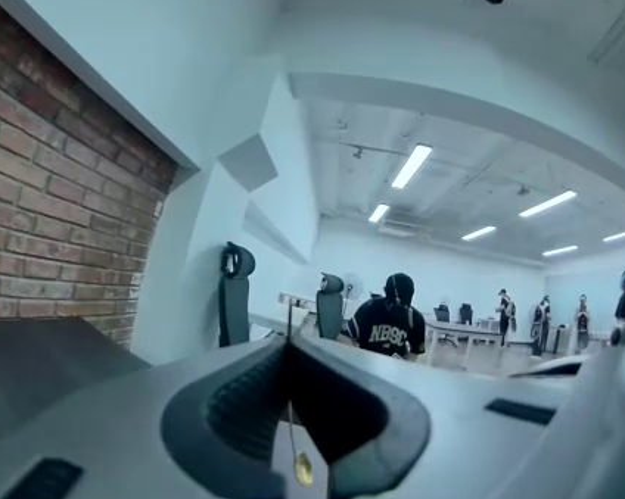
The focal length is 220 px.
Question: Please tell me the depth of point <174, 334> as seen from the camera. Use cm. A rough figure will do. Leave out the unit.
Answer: 76

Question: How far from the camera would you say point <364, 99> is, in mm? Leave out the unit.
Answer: 1089

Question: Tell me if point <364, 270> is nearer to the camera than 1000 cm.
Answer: yes

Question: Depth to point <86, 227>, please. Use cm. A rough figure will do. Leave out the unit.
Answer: 48

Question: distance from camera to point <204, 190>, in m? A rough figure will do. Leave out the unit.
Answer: 0.80

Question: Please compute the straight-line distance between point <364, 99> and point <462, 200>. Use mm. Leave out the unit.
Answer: 3582

